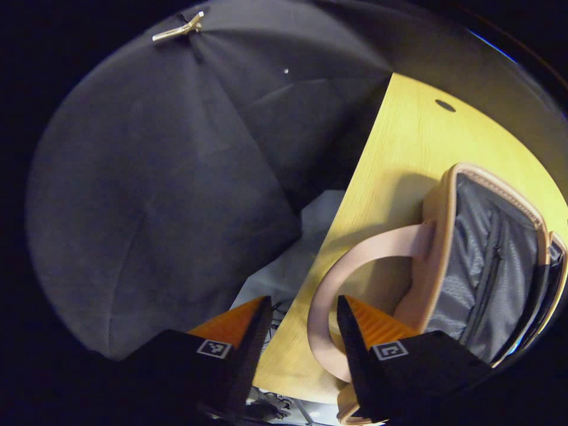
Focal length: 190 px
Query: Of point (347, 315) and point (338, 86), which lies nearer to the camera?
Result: In the depth comparison of point (347, 315) and point (338, 86), the closer one is point (347, 315).
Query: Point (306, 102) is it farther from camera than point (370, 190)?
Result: yes
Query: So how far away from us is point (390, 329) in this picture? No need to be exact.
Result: From where the picture was taken, point (390, 329) is about 75mm away.
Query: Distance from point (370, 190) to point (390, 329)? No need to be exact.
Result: Between point (390, 329) and point (370, 190), the distance is 169mm.
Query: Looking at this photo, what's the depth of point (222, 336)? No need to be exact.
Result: The depth at point (222, 336) is 77mm.
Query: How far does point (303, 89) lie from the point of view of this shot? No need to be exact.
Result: The estimated depth of point (303, 89) from the camera is 381mm.
